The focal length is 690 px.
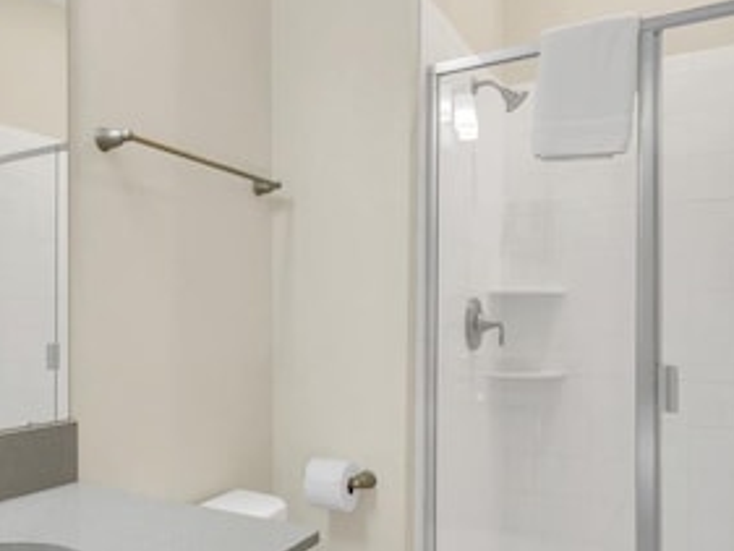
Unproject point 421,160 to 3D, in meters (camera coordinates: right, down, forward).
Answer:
(0.12, -0.30, 1.89)

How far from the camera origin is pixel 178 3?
5.34ft

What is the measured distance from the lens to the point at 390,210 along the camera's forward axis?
186cm

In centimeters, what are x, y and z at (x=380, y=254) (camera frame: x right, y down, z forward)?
(2, -5, 186)

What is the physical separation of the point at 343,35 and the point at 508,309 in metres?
0.97

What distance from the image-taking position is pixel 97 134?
4.37 ft

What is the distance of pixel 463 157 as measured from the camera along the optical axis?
81.6 inches

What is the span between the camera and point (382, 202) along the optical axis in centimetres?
187

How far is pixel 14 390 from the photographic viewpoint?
3.79ft

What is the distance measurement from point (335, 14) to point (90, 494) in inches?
55.9

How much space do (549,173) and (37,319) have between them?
5.31ft

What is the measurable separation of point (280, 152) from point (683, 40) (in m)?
1.18

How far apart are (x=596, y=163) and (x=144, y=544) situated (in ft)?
5.65

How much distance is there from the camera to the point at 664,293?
1.84 m

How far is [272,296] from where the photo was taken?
1.95m

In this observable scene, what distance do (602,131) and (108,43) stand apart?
1164 millimetres

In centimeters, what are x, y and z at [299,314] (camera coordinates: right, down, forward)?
(-21, 11, 194)

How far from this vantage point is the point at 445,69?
194cm

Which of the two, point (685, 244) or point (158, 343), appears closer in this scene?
point (158, 343)

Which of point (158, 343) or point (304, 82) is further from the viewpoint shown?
point (304, 82)

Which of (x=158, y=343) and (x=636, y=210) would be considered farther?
(x=636, y=210)
